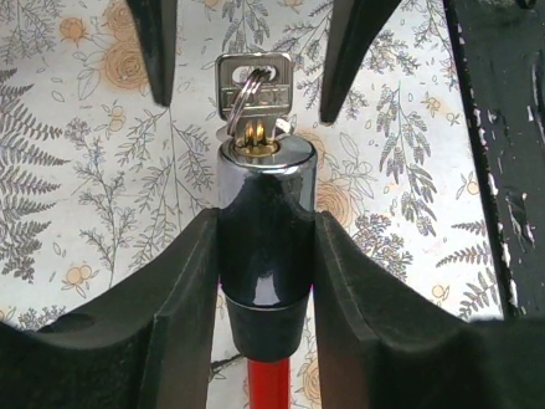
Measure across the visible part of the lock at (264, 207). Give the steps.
Real size ≈ 2.2 cm
Edge pixels: (220, 207), (313, 207)
Size in the image = 313 - 220 = 93 px
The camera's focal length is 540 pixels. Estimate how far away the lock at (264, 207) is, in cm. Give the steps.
Distance = focal length * real size / size in the image = 540 * 2.2 / 93 = 12.8 cm
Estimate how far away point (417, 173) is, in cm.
36.0
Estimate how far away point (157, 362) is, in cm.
6.5
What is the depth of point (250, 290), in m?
0.134
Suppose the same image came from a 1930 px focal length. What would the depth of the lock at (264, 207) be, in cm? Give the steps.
Distance = focal length * real size / size in the image = 1930 * 2.2 / 93 = 45.7 cm
